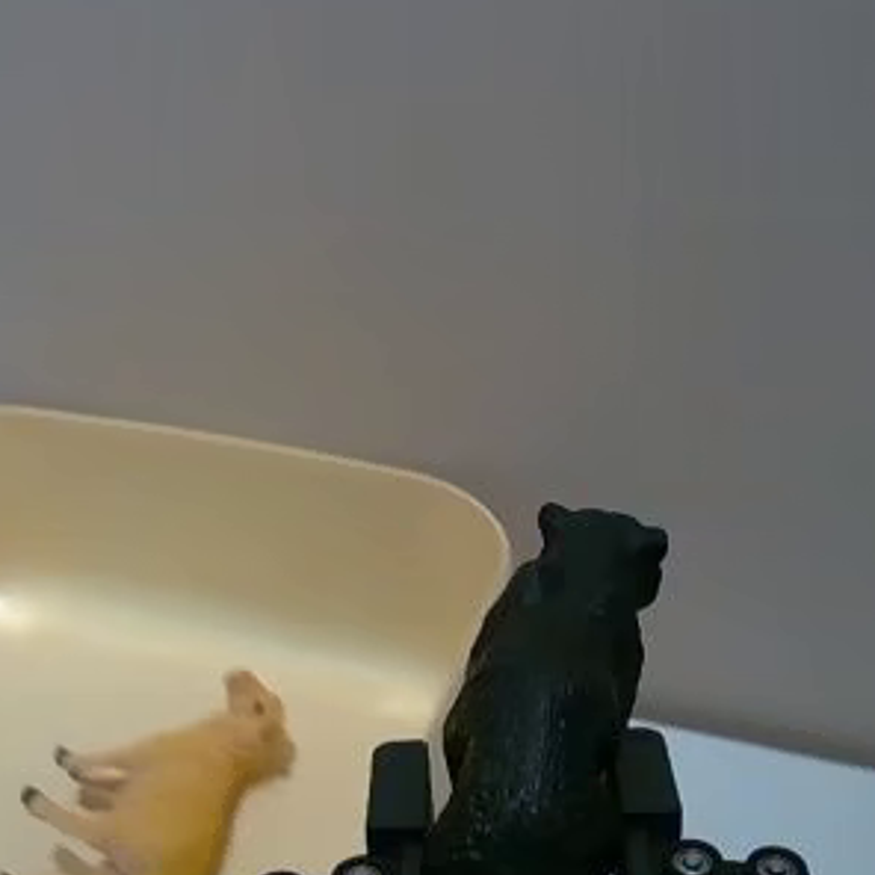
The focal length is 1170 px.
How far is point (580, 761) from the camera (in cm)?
15.5
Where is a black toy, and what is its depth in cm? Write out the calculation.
Pixel: (545, 722)
Opposite edges: (441, 749), (617, 776)
Size in pixels = sqrt((617 - 441)^2 + (776 - 749)^2) = 178 px
Physical size ≈ 2.5 cm
Distance from the camera = focal length * physical size / size in pixels = 1170 * 2.5 / 178 = 16.4 cm
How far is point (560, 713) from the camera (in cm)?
15.7
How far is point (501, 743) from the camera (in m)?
0.16
